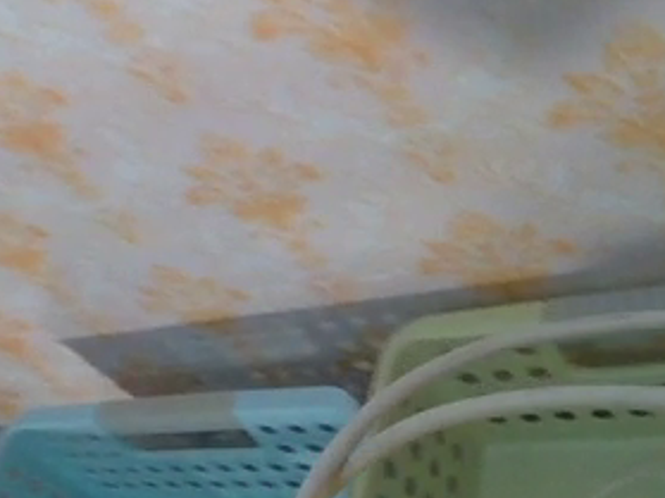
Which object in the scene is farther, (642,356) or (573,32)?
(642,356)

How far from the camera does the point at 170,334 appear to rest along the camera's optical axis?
45.2 centimetres

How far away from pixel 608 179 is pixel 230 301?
18.1 cm

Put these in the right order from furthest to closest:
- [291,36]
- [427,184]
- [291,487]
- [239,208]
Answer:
1. [291,487]
2. [239,208]
3. [427,184]
4. [291,36]

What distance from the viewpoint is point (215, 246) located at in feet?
1.259

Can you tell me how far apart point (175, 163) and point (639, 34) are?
16.8 cm

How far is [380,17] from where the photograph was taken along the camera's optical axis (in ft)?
0.889

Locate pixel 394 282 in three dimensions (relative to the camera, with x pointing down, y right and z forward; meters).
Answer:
(0.014, 0.024, 0.378)

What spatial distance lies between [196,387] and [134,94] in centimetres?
21.3

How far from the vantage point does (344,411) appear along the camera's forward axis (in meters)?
0.363

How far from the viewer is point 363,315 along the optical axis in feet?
1.316

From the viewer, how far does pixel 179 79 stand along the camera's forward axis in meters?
0.308

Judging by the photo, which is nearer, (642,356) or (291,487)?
(642,356)

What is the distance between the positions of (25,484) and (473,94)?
309 mm

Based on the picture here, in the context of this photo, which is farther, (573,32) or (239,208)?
(239,208)

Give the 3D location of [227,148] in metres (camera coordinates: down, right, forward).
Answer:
(-0.036, -0.038, 0.332)

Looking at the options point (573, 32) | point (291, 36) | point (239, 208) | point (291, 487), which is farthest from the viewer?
point (291, 487)

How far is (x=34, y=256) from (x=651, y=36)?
284mm

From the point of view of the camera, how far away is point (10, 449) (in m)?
0.455

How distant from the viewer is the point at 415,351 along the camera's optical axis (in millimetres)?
369

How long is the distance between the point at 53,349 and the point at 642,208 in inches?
12.55

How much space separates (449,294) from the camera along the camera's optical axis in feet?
1.229

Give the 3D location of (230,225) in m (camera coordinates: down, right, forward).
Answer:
(-0.009, -0.041, 0.370)
